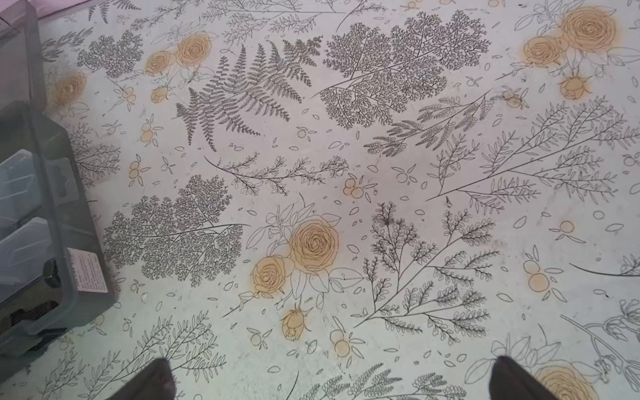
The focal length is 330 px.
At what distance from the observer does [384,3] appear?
1.026 feet

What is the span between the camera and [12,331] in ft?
0.77

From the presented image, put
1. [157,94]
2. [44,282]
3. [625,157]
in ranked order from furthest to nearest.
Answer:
[157,94], [44,282], [625,157]

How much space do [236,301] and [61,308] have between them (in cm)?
11.6

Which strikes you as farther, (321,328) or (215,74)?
(215,74)

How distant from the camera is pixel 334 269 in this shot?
0.813 feet

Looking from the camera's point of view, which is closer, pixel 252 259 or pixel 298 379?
pixel 298 379

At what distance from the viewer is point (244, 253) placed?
267mm

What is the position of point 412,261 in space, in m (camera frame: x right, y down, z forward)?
(0.068, 0.042, 0.237)

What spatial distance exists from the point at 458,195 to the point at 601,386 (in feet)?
0.45

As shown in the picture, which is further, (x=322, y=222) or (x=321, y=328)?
(x=322, y=222)

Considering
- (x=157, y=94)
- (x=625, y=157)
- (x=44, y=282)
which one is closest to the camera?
(x=625, y=157)

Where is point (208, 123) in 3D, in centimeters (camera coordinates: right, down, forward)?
(-10.6, -6.8, 31.4)

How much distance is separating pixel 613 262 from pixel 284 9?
34.6cm

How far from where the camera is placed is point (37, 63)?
366mm

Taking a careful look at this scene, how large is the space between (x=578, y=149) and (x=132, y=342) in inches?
14.55

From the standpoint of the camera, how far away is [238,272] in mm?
264

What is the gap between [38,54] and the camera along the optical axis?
0.38 m

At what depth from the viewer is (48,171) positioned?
0.906 ft

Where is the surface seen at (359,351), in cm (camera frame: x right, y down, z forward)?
(2.8, 9.8, 22.7)

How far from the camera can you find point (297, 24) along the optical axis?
0.33m

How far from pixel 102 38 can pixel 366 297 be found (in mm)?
400

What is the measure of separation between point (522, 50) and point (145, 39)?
382 mm
